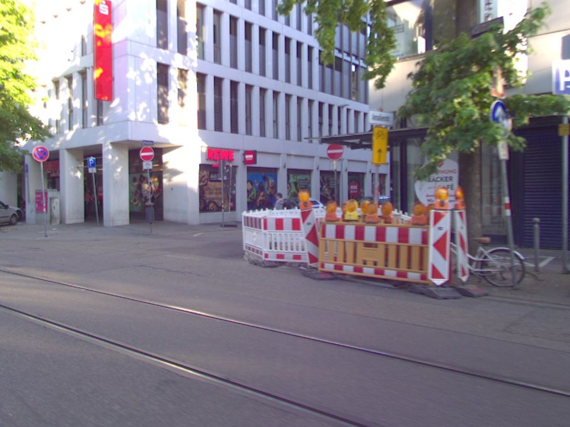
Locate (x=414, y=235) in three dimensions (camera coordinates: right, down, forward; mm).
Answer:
(2050, 337, 8160)

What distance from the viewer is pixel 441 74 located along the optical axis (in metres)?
9.45

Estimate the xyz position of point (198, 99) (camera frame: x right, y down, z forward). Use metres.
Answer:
(-4.46, -5.69, 24.69)

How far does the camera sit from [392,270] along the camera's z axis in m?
8.37

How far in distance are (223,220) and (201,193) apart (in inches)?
81.0

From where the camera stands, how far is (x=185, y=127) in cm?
2388

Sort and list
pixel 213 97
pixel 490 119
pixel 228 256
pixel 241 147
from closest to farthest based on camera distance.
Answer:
pixel 490 119, pixel 228 256, pixel 213 97, pixel 241 147

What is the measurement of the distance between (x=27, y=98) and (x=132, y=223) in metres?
7.80

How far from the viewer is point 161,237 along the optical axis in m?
18.3

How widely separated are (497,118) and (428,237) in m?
2.38

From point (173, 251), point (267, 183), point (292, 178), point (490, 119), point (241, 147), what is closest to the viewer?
point (490, 119)

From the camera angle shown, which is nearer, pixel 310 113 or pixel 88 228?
pixel 88 228

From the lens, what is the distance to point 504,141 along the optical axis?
7.77 metres

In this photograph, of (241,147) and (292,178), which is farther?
(292,178)

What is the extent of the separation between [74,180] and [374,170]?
23.9 meters

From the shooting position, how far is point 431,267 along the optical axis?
766 centimetres

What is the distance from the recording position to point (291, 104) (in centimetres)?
3084

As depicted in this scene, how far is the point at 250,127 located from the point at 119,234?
439 inches

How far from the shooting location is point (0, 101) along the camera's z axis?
22533mm

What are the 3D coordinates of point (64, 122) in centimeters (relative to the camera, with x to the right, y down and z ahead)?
(-1132, -456, 2413)

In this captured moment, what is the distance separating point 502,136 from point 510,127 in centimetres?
16

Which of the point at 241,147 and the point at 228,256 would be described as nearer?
the point at 228,256

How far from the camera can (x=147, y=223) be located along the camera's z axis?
23.9 metres
